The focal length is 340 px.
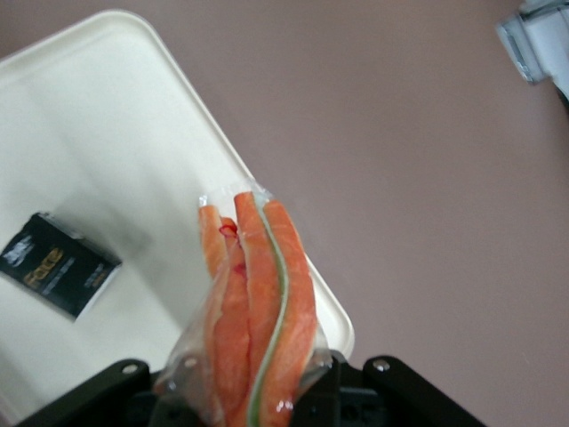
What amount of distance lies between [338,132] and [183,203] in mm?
166

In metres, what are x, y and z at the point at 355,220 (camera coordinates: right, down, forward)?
(0.067, 0.006, 0.346)

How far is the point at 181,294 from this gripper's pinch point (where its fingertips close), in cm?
17.7

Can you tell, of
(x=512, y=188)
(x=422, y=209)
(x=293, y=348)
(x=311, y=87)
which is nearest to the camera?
(x=293, y=348)

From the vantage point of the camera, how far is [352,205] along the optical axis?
34.5cm

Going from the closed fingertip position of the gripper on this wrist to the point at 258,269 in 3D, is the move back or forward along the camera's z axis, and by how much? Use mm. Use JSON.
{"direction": "back", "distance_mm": 30}

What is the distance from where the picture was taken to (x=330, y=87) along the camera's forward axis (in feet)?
1.13

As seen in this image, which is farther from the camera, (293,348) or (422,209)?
(422,209)

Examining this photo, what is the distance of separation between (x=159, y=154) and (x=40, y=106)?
4.10 inches

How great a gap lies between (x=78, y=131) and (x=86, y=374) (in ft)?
0.69

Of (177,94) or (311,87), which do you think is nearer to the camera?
(177,94)

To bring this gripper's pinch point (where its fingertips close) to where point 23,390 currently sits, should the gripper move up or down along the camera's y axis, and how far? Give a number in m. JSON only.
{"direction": "down", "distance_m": 0.091}

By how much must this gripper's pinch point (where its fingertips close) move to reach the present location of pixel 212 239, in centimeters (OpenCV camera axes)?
(-2.5, -4.1, 0.3)

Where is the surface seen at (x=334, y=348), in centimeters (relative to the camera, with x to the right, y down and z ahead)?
(4.6, 13.2, 33.6)

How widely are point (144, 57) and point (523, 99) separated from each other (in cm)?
41.1

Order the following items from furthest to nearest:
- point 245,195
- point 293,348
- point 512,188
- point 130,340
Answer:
point 512,188 → point 130,340 → point 245,195 → point 293,348

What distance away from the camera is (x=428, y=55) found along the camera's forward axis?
1.207 feet

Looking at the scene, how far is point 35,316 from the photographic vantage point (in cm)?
28.3

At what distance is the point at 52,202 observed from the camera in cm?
28.9

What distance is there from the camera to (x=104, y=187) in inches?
11.71

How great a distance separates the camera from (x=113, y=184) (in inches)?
11.77

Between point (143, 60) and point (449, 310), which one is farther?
point (449, 310)

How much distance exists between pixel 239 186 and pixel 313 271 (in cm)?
10.8

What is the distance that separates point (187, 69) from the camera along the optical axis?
314mm

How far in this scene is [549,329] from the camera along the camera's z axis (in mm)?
393

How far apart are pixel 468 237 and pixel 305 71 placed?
248mm

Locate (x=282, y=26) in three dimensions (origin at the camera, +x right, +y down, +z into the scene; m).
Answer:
(-0.006, -0.185, 0.335)
